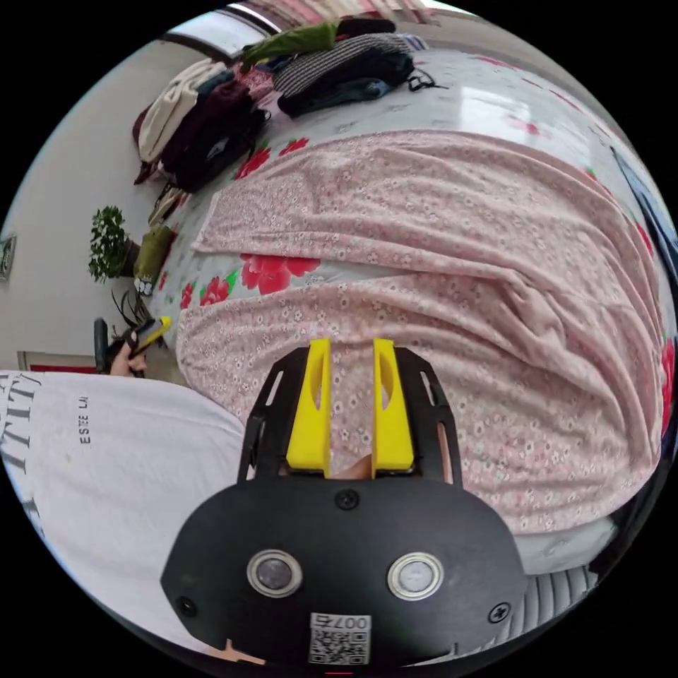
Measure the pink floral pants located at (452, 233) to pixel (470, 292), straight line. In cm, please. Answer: approximately 8.1 centimeters
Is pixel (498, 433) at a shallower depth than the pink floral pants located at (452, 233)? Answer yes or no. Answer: yes
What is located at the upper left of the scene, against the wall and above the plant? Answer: It is a pile of clothing that includes cream, maroon and dark pieces.
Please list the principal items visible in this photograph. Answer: The photograph shows a pink floral garment, piles of clothing, a flower-patterned covering, a green plant, and black and yellow grippers.
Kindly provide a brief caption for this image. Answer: Gripper over a pink floral garment laid flat
